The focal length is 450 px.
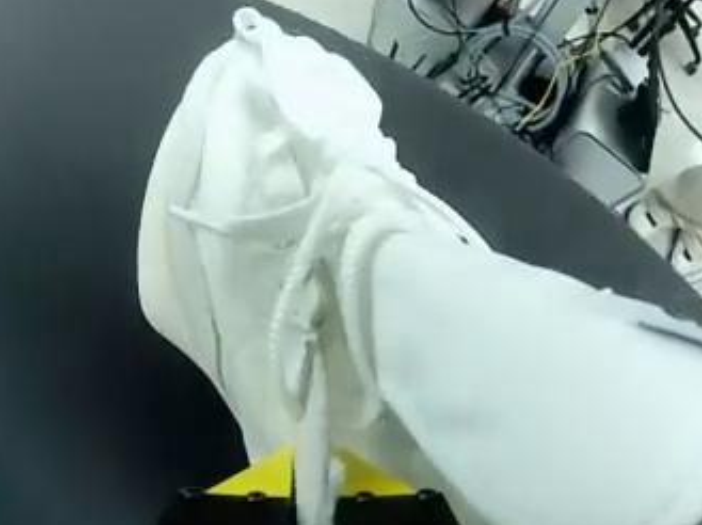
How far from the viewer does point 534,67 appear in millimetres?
989

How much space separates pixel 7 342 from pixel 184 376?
13.8 centimetres

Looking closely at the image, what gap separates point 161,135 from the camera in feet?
0.952

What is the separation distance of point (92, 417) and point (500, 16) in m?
1.254

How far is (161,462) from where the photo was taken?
237 mm

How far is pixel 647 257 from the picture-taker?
0.315m

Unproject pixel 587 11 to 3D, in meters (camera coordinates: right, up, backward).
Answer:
(0.612, 0.637, -0.895)

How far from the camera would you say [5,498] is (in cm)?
21.1

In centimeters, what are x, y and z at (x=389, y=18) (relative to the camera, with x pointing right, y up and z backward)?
(9.8, 56.4, -92.7)

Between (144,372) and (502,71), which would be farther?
(502,71)

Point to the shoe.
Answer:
[468,366]

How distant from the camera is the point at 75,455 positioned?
229 mm

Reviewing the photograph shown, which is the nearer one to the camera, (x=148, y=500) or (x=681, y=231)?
(x=148, y=500)

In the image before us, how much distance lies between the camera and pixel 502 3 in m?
1.067

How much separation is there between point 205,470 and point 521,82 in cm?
114.2

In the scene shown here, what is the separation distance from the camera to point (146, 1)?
1.068ft

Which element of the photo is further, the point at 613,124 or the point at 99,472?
the point at 613,124

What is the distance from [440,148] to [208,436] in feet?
0.815
